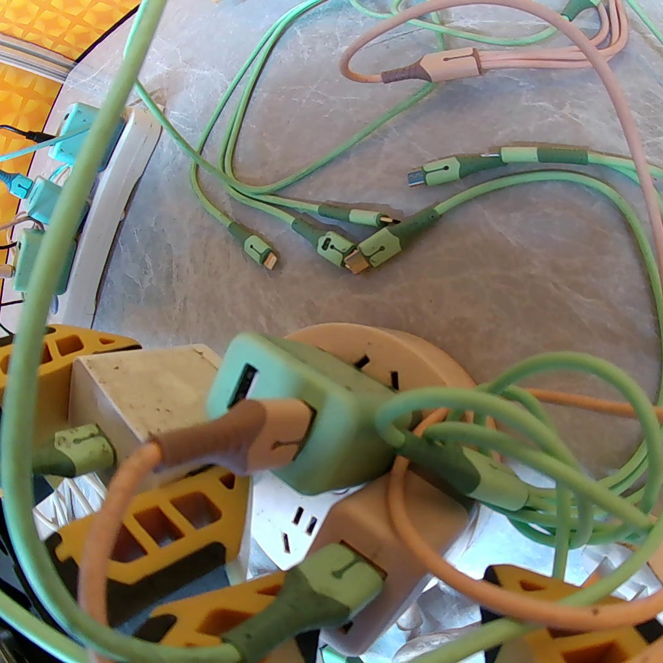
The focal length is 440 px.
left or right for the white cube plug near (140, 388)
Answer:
left
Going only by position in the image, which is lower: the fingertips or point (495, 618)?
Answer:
point (495, 618)
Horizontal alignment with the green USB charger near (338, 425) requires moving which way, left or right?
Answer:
left
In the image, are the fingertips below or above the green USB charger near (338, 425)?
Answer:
below
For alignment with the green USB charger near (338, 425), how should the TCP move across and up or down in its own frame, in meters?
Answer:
left: 0.012 m, up: 0.033 m
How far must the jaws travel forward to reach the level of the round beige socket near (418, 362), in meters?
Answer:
0.058 m
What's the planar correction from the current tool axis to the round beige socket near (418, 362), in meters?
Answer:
right: 0.007 m, up: 0.022 m
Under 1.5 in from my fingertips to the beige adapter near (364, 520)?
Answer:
yes
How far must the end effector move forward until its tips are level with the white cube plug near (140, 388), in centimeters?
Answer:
3.4 cm
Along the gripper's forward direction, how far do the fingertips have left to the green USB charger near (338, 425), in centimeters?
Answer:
1.2 cm
